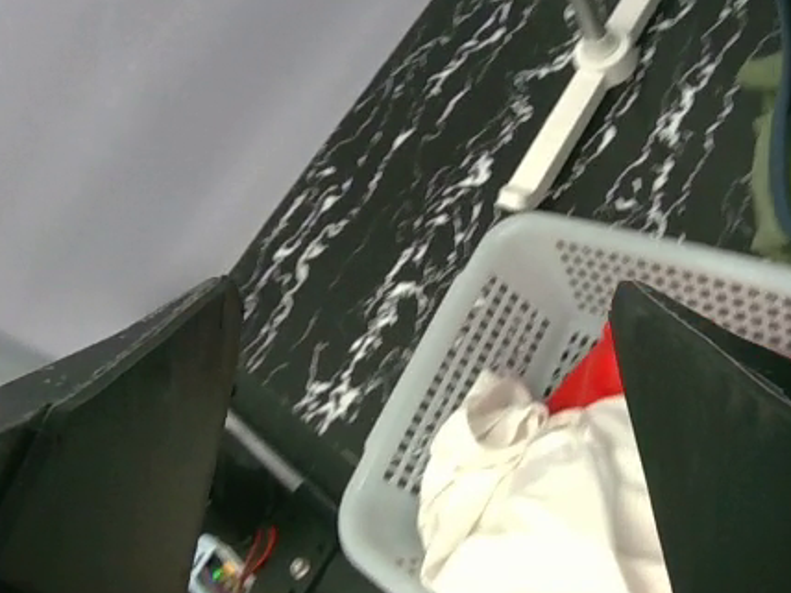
Would you say the white garment at x=536, y=514 is less than 7 inches from the gripper's fingertips? Return a boolean.
false
my fingertips and the white basket at x=523, y=311: how far apart? Tell me briefly.
Right now, the white basket at x=523, y=311 is 16.3 inches from the gripper tips.
